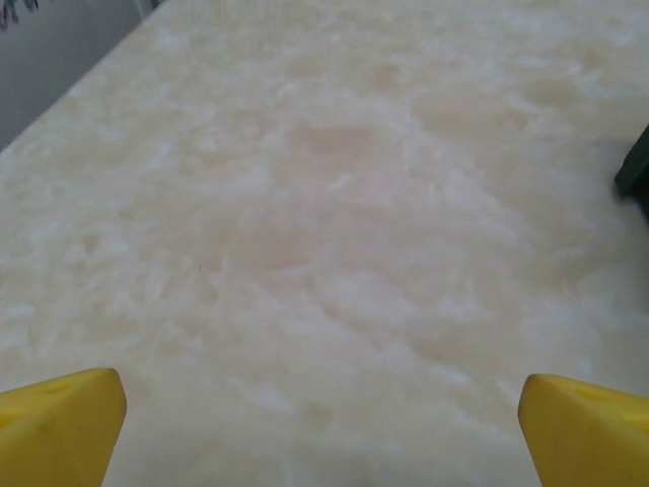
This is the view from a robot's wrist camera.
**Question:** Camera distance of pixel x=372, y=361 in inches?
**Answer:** 6.2 in

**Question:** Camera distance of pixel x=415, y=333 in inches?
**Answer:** 6.5 in

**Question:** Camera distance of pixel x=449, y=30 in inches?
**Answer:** 12.8 in

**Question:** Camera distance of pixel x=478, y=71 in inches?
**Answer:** 11.2 in

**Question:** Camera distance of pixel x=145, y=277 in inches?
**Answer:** 7.5 in

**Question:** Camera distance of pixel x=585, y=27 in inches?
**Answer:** 12.3 in

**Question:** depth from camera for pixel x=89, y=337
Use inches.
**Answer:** 6.8 in

